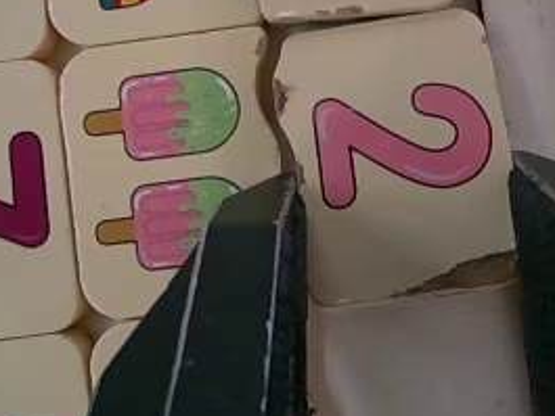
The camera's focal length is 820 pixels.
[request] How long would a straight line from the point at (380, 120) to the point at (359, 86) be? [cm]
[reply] 0.5cm.
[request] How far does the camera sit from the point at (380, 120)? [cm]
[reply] 10.2cm.
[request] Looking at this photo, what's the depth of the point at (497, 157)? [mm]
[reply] 100mm.
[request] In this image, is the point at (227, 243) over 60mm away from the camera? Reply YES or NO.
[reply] YES.
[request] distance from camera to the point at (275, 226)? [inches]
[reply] 3.3in.
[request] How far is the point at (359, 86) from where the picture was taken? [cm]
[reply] 10.3cm.
